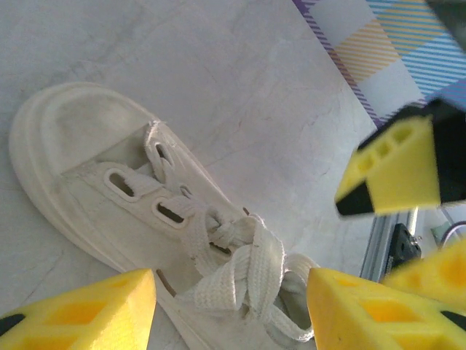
In this wrist-cam shot, is the shoe at <103, 168> on the left or the right side of the fingers? Tell me briefly.
Left for the shoe at <103, 168>.
Quick check: fingertips to the shoe at <103, 168>, along the approach axis, how far? Answer in inches. Tell me briefly.
It's 3.1 in.
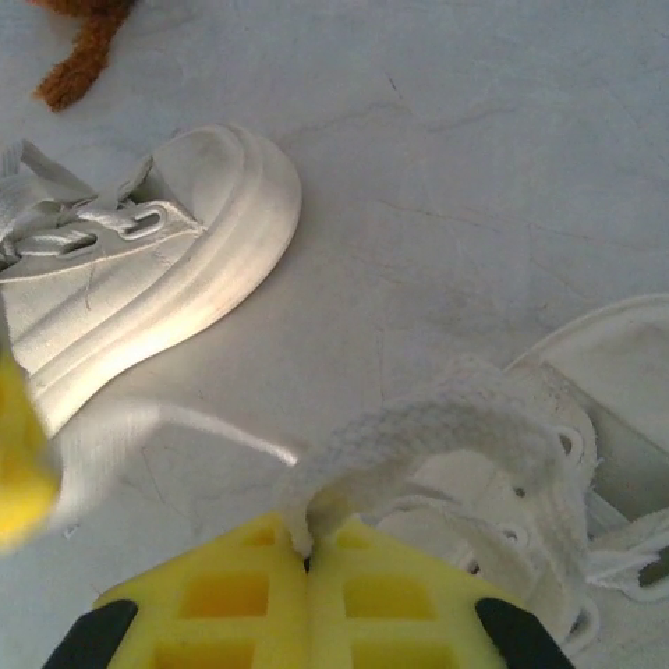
In this wrist-cam shot, is the plush toy at <70, 80> on the left or the right side of the fingers? Tell me briefly.
Left for the plush toy at <70, 80>.
Quick check: fingertips to the plush toy at <70, 80>, along the approach axis, how far? Answer in inches. Tell me briefly.
It's 15.1 in.
